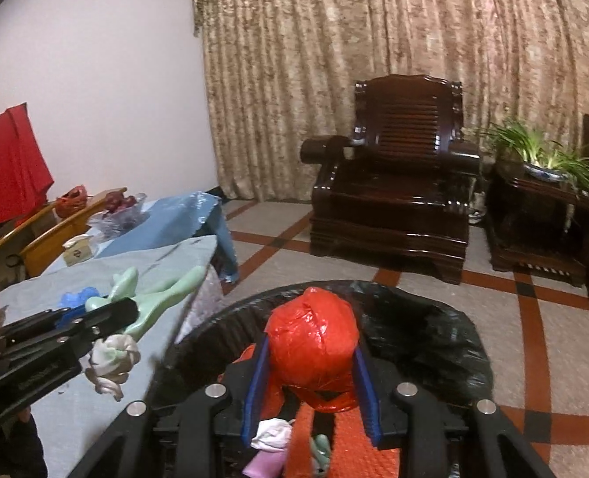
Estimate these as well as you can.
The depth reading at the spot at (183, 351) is 28 centimetres.
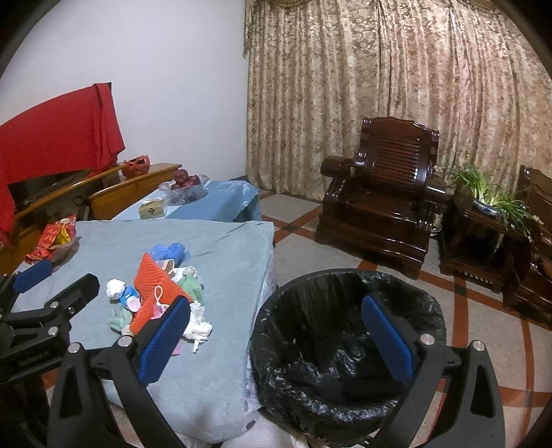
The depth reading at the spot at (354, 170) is 164 centimetres.
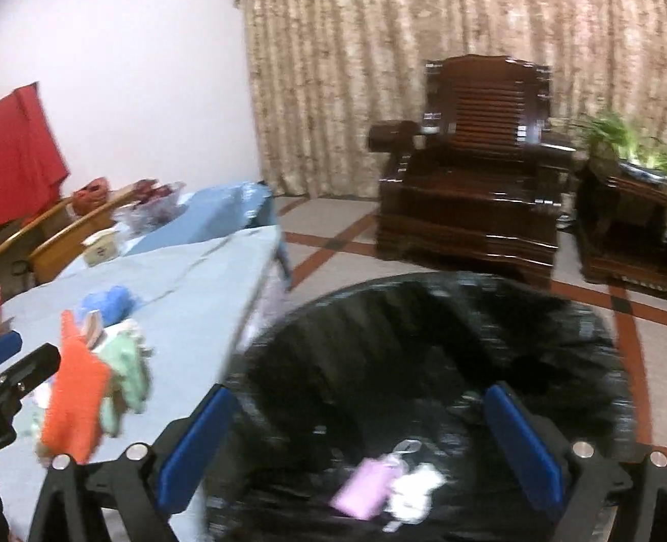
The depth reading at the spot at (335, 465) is 30 centimetres.
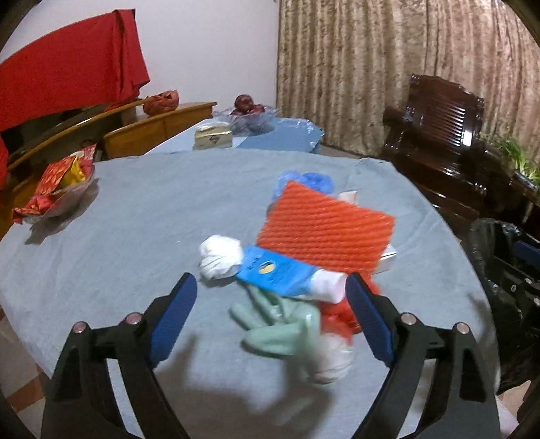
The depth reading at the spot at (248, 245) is 27 centimetres.
